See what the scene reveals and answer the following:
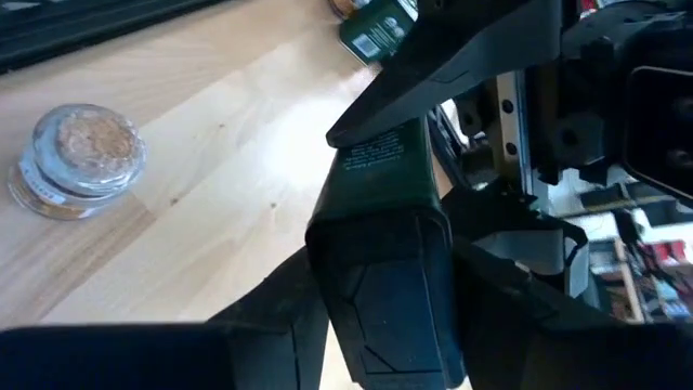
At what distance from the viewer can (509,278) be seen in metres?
0.075

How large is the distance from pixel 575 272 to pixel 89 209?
0.221 meters

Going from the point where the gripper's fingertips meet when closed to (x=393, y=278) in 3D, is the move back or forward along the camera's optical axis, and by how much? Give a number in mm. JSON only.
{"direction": "back", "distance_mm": 28}

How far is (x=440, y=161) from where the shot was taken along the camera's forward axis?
0.536m

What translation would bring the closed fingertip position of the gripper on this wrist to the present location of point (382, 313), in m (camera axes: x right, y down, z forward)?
(-0.001, 0.011, -0.024)

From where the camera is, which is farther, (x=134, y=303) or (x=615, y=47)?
(x=134, y=303)

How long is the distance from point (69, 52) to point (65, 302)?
0.448 ft

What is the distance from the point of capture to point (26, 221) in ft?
0.521

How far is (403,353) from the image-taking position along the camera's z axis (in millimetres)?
90

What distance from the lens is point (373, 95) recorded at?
0.370 ft

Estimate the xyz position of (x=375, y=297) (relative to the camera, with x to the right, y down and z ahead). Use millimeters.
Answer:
(7, 25, 84)

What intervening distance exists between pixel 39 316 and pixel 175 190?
9.1 cm

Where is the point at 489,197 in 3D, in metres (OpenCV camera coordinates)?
(0.068, 0.002, 0.165)

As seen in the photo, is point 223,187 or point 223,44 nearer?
point 223,187

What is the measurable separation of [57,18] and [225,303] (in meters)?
0.187

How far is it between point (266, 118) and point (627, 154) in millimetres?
244

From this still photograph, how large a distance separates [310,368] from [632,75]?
0.145m

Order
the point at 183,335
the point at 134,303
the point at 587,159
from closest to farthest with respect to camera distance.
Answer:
the point at 183,335 → the point at 587,159 → the point at 134,303

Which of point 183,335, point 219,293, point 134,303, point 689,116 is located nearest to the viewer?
point 183,335

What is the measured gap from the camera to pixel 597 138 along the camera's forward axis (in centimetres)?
13.2

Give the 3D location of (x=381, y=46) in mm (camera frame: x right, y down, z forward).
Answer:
(43, -176, 414)

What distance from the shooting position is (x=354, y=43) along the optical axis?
420 mm

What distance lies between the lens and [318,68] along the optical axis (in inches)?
14.85

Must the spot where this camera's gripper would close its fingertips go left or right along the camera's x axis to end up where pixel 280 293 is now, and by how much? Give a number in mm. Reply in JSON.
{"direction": "left", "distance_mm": 23}

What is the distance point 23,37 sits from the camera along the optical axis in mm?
176

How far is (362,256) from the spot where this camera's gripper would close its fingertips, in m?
0.030

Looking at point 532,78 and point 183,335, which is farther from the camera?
point 532,78
